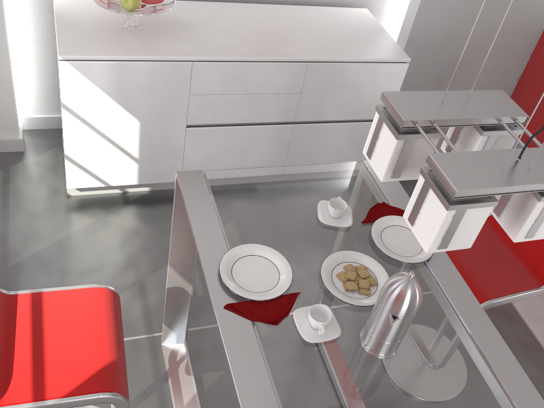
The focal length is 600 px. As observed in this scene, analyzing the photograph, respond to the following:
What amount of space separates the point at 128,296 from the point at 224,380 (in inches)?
24.3

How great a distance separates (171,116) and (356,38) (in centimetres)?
112

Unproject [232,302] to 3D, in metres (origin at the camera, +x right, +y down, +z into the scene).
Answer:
(-0.11, 0.27, 1.66)

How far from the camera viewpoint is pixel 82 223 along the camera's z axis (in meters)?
3.14

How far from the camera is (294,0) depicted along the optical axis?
355 cm

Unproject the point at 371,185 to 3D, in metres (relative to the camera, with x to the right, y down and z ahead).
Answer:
(0.36, -0.07, 2.16)

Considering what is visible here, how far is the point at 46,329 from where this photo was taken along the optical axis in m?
1.80

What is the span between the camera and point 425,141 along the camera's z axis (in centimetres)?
118

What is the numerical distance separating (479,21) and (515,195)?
302 cm

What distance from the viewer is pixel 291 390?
1.49 m

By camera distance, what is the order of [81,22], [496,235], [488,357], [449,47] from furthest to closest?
[449,47] → [81,22] → [496,235] → [488,357]

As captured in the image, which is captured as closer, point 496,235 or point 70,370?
point 70,370

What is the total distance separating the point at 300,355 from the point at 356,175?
0.82 m

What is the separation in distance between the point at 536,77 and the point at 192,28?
248cm

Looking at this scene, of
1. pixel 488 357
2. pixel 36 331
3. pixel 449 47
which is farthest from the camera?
pixel 449 47

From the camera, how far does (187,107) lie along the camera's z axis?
3033mm

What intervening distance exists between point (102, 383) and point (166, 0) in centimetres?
191

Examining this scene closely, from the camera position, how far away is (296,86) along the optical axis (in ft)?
10.3

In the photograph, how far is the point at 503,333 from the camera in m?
3.07

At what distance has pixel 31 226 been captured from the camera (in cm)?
307

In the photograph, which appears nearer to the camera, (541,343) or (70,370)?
(70,370)

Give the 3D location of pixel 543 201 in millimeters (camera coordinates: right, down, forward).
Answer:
(499, -4, 1088)

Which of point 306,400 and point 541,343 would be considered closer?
point 306,400
